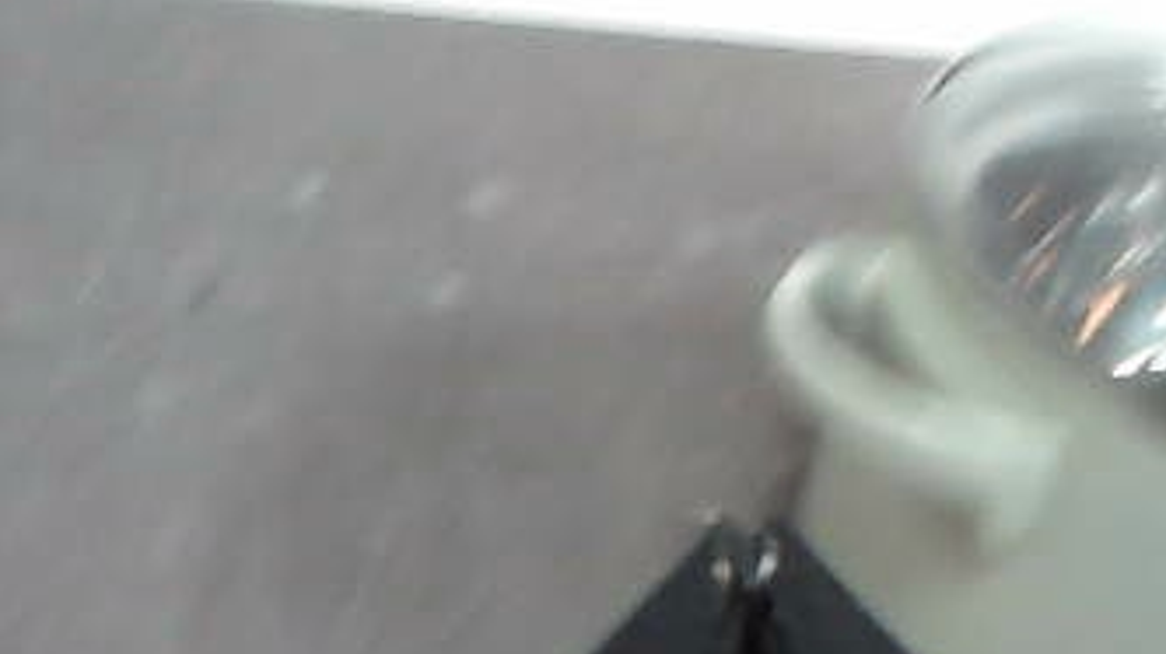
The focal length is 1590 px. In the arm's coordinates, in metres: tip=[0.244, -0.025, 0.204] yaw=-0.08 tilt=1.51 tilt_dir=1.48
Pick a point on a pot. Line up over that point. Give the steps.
Pot: at (1122, 442)
Spot straight below the gripper: below the picture
Offset right in the picture ≈ 0.075 m
Offset up in the picture ≈ 0.128 m
Picture right, in the arm's axes = (cos(yaw), sin(yaw)) = (cos(-0.08), sin(-0.08)) = (0.997, -0.080)
Picture up, in the arm's axes = (-sin(yaw), cos(yaw)) = (0.080, 0.997)
Move = offset right × picture right + offset up × picture up = 0.075 × (0.997, -0.080) + 0.128 × (0.080, 0.997) = (0.085, 0.122) m
Goal = tip + move = (0.244, -0.025) + (0.085, 0.122) = (0.329, 0.097) m
Length of the move = √(0.085² + 0.122²) = 0.149 m
Already lined up (within 0.02 m)? 0.149 ≥ 0.02, so no
